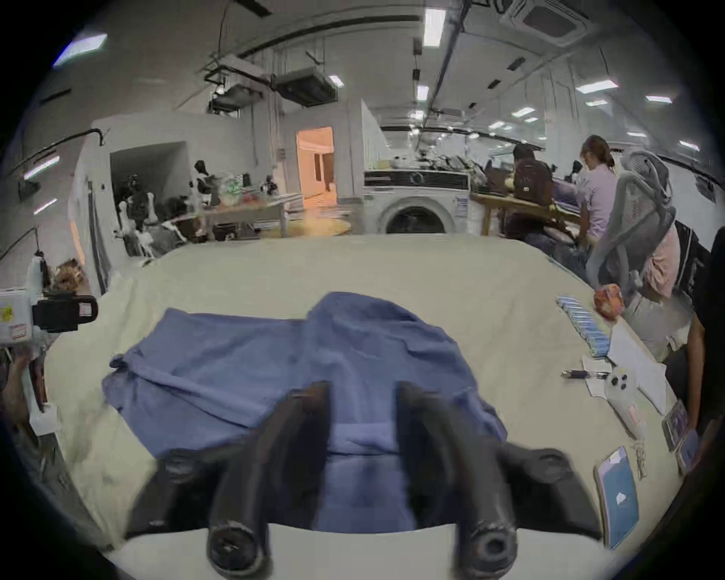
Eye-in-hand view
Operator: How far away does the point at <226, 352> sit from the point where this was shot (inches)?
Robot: 11.4 in
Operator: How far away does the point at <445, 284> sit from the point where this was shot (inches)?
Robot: 18.7 in
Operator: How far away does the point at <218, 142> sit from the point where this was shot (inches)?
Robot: 140.2 in
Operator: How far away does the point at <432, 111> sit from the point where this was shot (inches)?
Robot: 215.0 in
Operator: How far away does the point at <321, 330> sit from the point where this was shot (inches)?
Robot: 10.6 in
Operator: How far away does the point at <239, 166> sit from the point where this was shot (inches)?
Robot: 171.6 in
